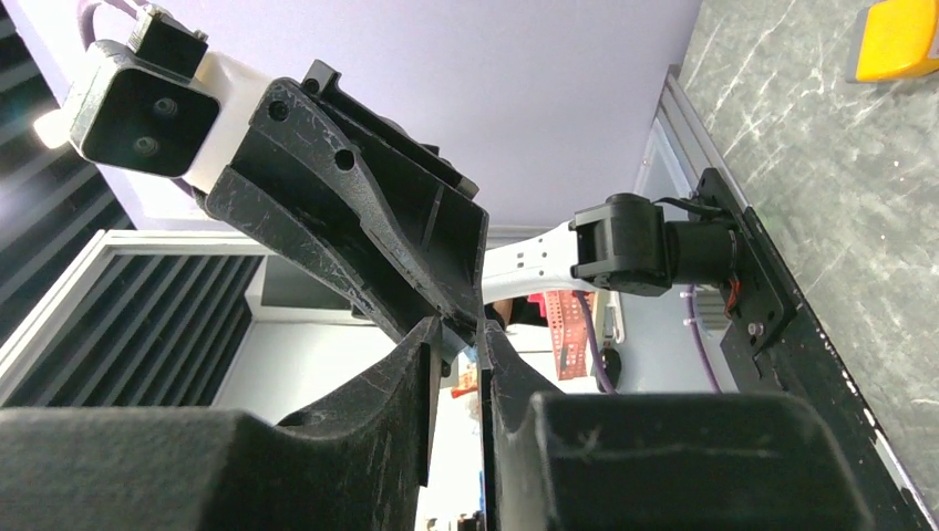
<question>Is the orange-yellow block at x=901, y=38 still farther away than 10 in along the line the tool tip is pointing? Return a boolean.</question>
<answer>false</answer>
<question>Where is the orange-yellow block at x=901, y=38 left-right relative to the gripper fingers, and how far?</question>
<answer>right 9.4 in</answer>
